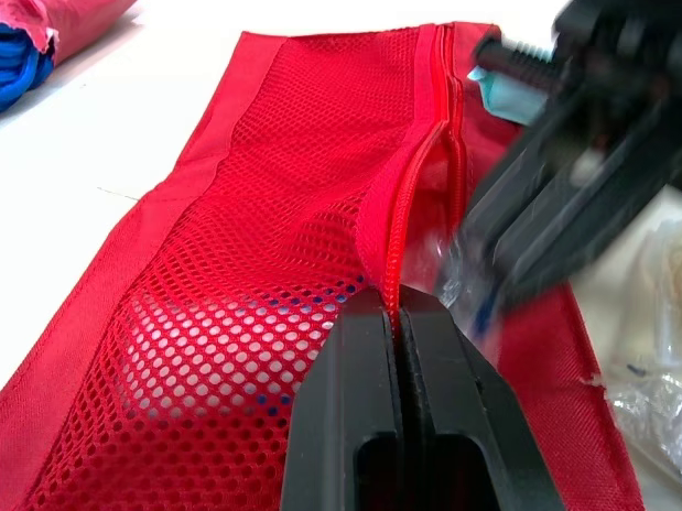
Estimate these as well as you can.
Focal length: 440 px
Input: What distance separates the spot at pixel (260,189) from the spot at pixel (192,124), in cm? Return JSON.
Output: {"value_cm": 10.8}
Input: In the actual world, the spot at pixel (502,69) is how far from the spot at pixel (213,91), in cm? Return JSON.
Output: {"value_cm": 18.5}
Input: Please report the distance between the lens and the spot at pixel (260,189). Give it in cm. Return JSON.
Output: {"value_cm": 15.9}
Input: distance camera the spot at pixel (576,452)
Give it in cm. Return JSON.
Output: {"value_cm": 10.4}
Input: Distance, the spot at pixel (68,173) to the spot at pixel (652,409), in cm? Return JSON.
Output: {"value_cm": 26.2}
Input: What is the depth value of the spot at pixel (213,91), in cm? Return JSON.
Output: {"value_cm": 26.6}
